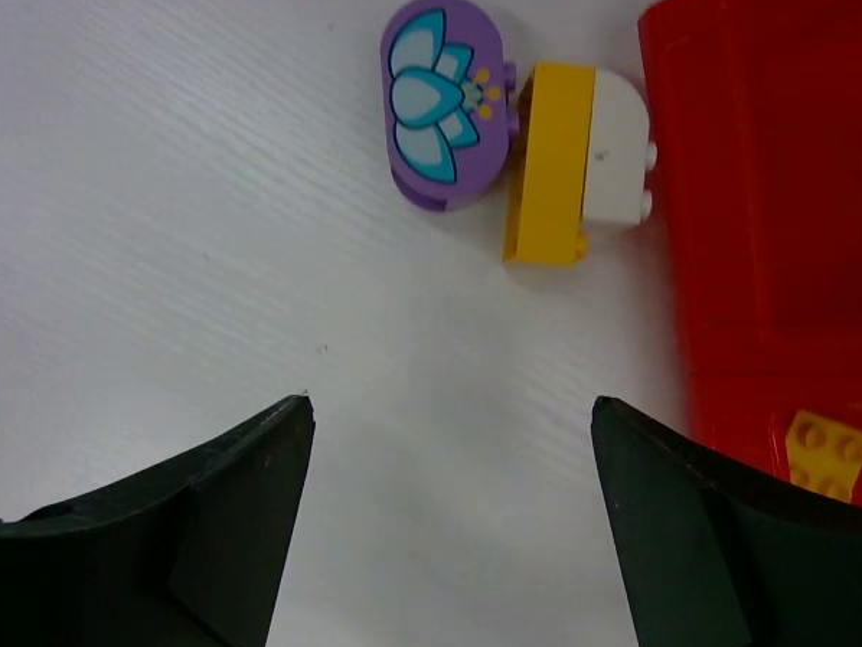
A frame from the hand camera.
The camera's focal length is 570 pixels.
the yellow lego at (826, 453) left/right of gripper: Right.
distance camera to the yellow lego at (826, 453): 0.20 meters.
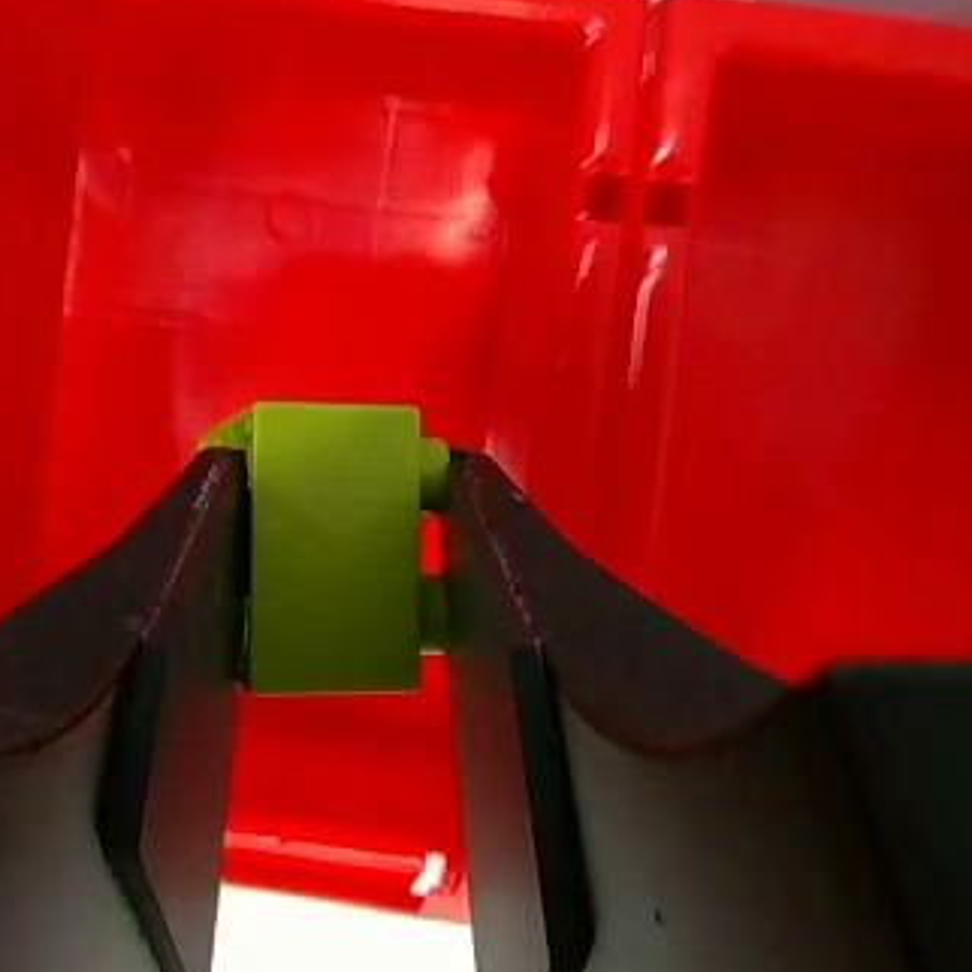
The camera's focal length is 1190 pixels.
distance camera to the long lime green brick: 0.13 meters.
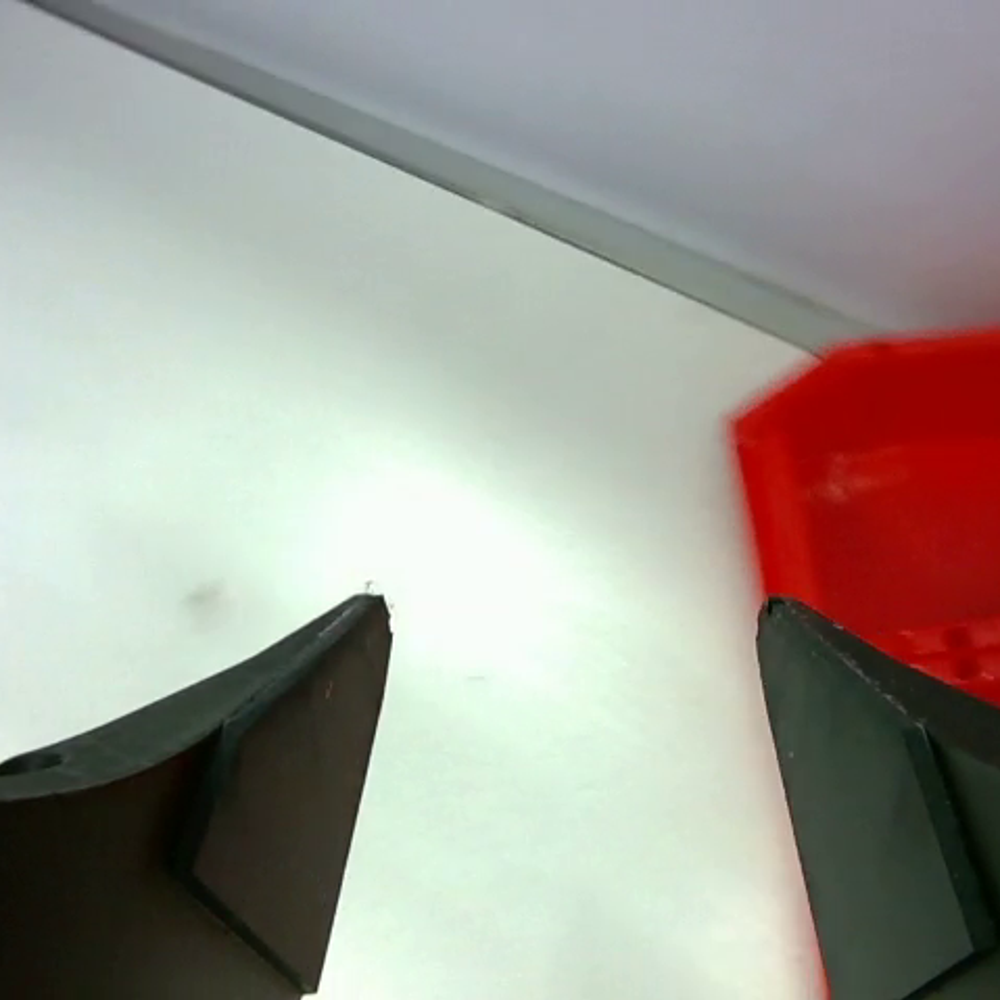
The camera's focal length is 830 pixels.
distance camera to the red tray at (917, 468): 0.36 meters.
